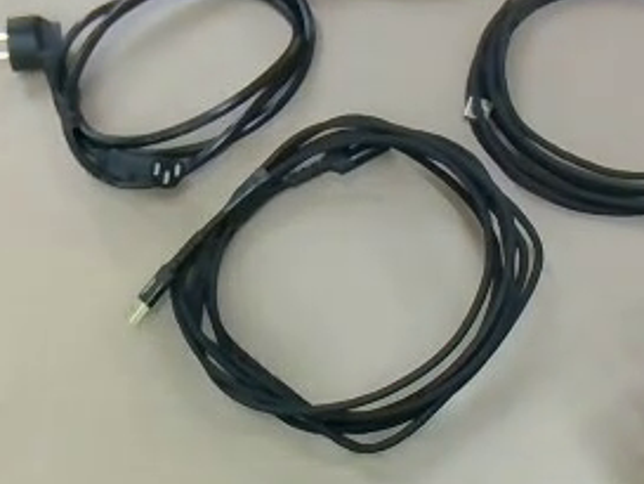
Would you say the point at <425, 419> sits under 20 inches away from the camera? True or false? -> True.
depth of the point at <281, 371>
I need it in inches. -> Roughly 16 inches.
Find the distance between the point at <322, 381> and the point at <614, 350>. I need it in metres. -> Roughly 0.14 metres.
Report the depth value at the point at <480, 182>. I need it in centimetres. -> Roughly 40 centimetres.
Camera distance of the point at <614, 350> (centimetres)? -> Roughly 38 centimetres.
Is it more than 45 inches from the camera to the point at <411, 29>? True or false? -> False.
